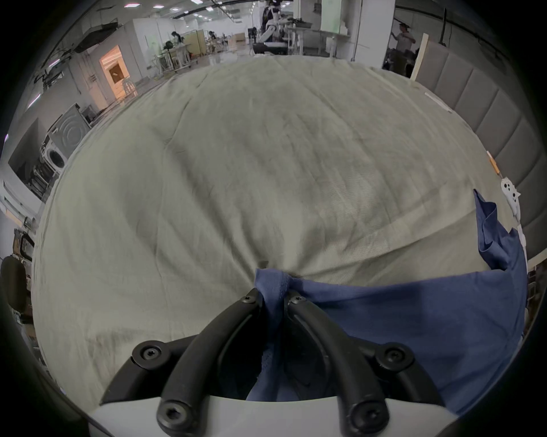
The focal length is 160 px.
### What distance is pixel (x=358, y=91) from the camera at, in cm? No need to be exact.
The depth of pixel (x=358, y=91) is 22 cm.

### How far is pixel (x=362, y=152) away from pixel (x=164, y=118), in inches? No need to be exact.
The vector from pixel (x=362, y=152) to pixel (x=164, y=118) has a length of 11 in.

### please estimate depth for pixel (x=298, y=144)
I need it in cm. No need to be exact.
The range from the camera to pixel (x=298, y=144) is 14 cm.

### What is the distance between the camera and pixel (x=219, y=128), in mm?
Pixel (x=219, y=128) has a depth from the camera of 157 mm.

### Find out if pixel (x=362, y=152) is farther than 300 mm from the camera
No

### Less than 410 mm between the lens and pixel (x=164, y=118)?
Yes

